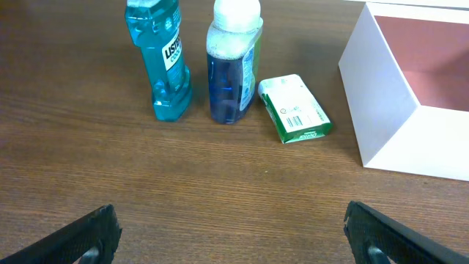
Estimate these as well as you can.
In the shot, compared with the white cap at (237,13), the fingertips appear lower.
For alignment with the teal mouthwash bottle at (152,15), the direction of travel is left.
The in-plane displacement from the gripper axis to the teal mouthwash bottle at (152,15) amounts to 6.6 cm to the left and 7.3 cm up.
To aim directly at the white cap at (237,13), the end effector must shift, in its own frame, up.
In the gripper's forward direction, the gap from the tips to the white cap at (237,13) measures 15.7 cm.
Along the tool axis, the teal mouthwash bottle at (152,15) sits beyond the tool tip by 14.0 cm.
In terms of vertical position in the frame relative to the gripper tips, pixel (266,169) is further up.
